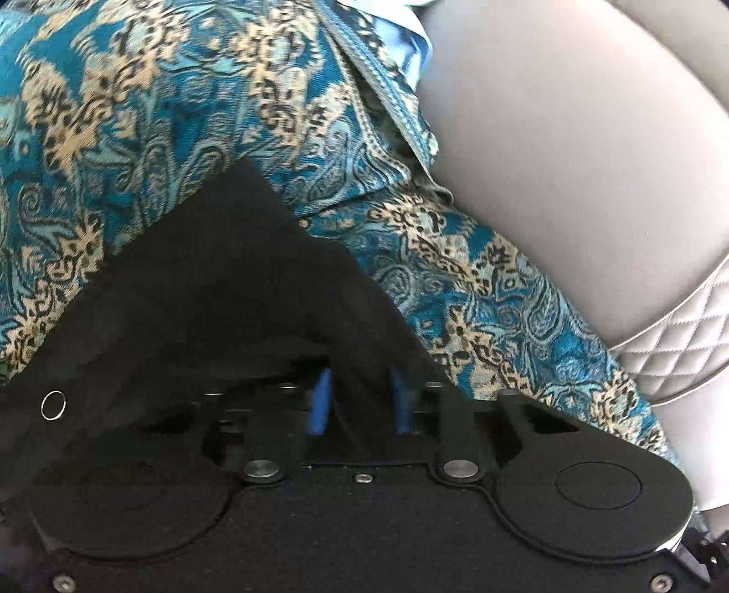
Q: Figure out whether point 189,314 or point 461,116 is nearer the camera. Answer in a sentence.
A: Comparing how far point 461,116 and point 189,314 are from the camera, the nearer is point 189,314.
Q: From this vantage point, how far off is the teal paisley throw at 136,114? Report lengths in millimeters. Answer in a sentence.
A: The teal paisley throw at 136,114 sits 132 mm from the camera.
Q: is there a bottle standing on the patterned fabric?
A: No, no bottle there.
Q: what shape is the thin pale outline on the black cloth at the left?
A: It's a small, roughly circular ring.
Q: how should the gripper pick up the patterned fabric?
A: Pinch a fold and lift gently.
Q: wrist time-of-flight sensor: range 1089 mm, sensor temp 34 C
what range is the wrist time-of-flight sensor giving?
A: The wrist time-of-flight sensor reads 1089 mm.
